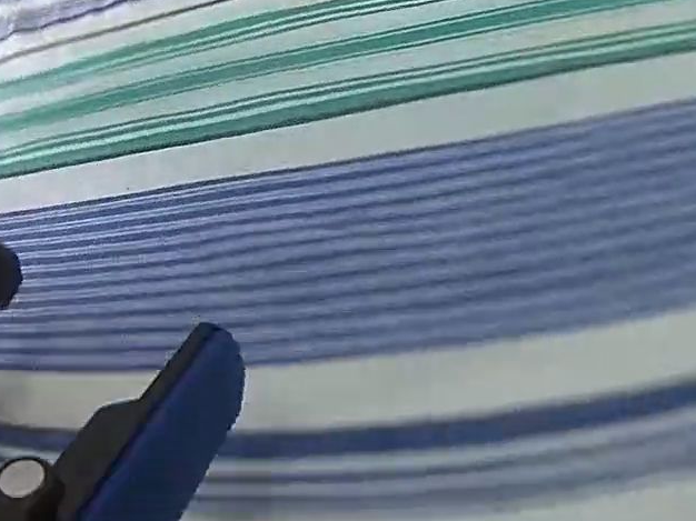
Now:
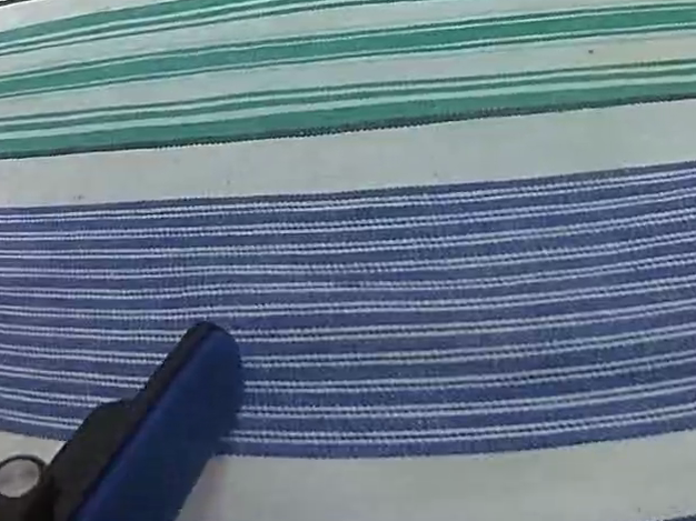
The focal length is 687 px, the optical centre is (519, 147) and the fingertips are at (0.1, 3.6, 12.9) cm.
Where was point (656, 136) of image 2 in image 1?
[596, 94]
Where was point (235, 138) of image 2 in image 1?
[251, 130]
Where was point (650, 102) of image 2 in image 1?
[591, 68]
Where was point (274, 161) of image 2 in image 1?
[282, 144]
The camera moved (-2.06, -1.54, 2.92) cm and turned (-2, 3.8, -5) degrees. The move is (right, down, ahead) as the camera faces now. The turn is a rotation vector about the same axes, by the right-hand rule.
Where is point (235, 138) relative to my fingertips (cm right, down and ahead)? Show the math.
In image 1: (251, 130)
Lens distortion: large, but it mostly cancels out here
With the camera's turn undone = (251, 130) rotated by (2, -3.8, 5) degrees = (200, 79)
Shift in y = 79 - 138 = -59 px
Pixels from centre = 79 - 147 = -68 px
Depth = (focal length * move down - pixels from centre * move ahead) / shift = (687 * (-1.54) - (-68) * 2.92) / (-59) = (-1057.98 - (-198.56)) / (-59) = -859.42 / (-59) = 14.6 cm
Right of the camera: about -6.4 cm
Down from the camera: about -0.2 cm
Offset = (right, down, depth) - fingertips = (-6.4, -0.2, 14.6) - (0.1, 3.6, 12.9) = (-6.5, -3.8, 1.7) cm
Between the fingers? no
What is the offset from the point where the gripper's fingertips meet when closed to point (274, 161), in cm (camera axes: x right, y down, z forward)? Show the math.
In image 1: (282, 144)
Lens distortion: small
With the camera's turn undone = (282, 144) rotated by (2, -3.8, 5) degrees = (232, 96)
Shift in y = 96 - 161 = -65 px
Pixels from centre = 96 - 147 = -51 px
Depth = (focal length * move down - pixels from centre * move ahead) / shift = (687 * (-1.54) - (-51) * 2.92) / (-65) = (-1057.98 - (-148.92)) / (-65) = -909.06 / (-65) = 14.0 cm
Right of the camera: about -5.2 cm
Down from the camera: about 0.3 cm
Offset = (right, down, depth) - fingertips = (-5.2, 0.3, 14.0) - (0.1, 3.6, 12.9) = (-5.3, -3.3, 1.1) cm
Between the fingers? no
